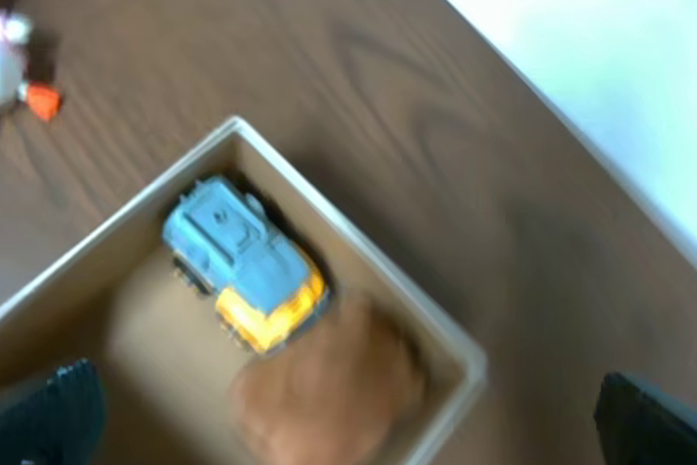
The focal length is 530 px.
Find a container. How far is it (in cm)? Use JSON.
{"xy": [106, 308], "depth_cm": 33.0}
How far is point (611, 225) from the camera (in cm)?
43.9
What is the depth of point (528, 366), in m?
0.389
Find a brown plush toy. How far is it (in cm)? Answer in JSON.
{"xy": [322, 397], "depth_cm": 26.7}
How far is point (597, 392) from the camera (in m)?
0.396
